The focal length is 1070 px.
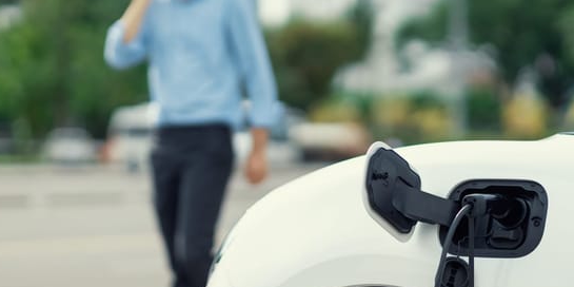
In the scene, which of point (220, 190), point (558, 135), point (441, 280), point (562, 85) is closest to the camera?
point (441, 280)

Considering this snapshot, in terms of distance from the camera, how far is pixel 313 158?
3931 cm

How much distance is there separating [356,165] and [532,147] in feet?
1.17

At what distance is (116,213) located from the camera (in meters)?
14.2

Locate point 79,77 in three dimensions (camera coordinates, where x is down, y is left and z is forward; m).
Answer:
(-2.71, 8.53, 43.79)

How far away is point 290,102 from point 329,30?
29.1 ft

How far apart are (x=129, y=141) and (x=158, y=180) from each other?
28840mm

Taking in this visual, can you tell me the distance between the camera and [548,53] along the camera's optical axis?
56.6 meters

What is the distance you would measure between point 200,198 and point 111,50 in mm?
831

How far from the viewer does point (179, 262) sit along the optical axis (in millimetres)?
4214

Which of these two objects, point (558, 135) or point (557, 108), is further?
point (557, 108)

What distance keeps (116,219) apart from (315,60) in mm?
53033

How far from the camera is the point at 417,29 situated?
60.9 meters

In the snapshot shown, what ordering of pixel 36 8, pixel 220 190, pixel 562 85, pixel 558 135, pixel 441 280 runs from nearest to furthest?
pixel 441 280
pixel 558 135
pixel 220 190
pixel 36 8
pixel 562 85

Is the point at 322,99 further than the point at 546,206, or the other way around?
the point at 322,99

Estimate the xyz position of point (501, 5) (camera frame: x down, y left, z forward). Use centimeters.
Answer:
(-703, -1099, 5476)

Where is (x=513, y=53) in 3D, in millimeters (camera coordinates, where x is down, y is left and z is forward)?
(-4678, -11761, 55643)

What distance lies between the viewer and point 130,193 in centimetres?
1920

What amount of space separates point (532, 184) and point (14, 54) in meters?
40.8

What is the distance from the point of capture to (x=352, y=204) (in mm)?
2109

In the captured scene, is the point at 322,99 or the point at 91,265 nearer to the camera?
the point at 91,265

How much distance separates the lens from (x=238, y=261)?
2.25 meters

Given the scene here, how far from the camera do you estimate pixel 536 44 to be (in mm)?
54591
